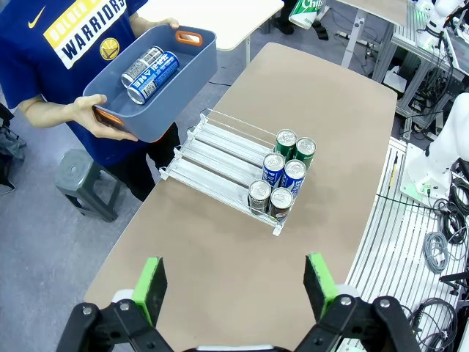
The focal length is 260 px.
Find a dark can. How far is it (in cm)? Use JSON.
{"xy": [281, 197], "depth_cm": 59.2}
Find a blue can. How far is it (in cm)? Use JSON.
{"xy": [154, 77], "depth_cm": 54.4}
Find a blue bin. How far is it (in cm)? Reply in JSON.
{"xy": [147, 121], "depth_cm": 49.4}
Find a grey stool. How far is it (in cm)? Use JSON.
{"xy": [77, 175], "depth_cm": 131.6}
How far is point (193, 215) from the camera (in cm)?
71.1
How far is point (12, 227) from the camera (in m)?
1.586
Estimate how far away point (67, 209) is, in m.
1.665
